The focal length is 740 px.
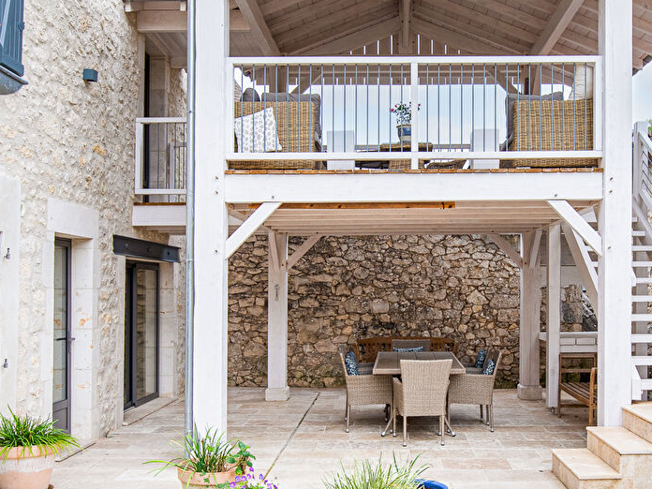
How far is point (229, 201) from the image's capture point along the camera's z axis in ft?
20.9

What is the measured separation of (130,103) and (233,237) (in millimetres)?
3330

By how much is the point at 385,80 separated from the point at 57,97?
4.43 meters

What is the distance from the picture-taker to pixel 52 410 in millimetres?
7073

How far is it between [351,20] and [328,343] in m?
4.98

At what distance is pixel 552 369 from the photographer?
9190 mm

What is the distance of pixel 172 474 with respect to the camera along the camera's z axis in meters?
6.25

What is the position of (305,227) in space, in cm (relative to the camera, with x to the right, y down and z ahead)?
(-20, -18, 863)

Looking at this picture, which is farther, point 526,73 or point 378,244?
point 378,244

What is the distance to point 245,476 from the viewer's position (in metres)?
4.80

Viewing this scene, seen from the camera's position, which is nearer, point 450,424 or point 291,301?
point 450,424

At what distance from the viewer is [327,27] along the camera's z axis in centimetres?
1013

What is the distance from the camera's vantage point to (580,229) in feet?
19.5

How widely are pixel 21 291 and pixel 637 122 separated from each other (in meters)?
6.13

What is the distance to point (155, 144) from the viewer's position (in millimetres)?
9424

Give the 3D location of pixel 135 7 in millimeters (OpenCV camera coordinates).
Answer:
(-2071, -2608, 8745)

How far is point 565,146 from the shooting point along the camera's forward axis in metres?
6.39

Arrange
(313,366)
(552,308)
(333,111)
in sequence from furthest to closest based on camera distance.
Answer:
1. (313,366)
2. (552,308)
3. (333,111)

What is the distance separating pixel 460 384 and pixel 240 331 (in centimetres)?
540

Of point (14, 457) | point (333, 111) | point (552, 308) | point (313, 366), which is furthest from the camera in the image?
point (313, 366)

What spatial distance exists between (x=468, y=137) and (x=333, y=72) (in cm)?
317

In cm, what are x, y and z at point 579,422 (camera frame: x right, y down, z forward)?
(293, 205, 822)

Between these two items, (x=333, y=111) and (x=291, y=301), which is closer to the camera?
(x=333, y=111)
